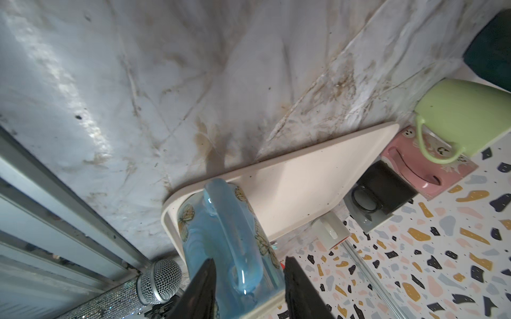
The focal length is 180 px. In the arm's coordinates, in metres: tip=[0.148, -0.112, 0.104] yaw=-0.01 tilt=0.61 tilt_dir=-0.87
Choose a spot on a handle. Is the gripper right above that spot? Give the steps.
Handle: at (234, 229)
Spot straight below the gripper: (199, 139)
Gap right in the image ≈ 0.001 m
Gap up in the image ≈ -0.020 m
Image right, in the arm's axes = (cos(yaw), sin(yaw)) = (cos(-0.01), sin(-0.01)) = (1.000, -0.010)
Image up, in the arm's axes = (-sin(yaw), cos(yaw)) = (0.010, 1.000)
Move = gap right × image right + gap up × image up = 0.001 × (1.000, -0.010) + (-0.020) × (0.010, 1.000) = (0.001, -0.020) m
New position = tip + move = (0.148, -0.112) + (0.001, -0.020) = (0.149, -0.132) m
Distance to move = √(0.001² + (-0.020)²) = 0.02002 m
Lined up (within 0.02 m)? 0.02002 ≥ 0.02, so no
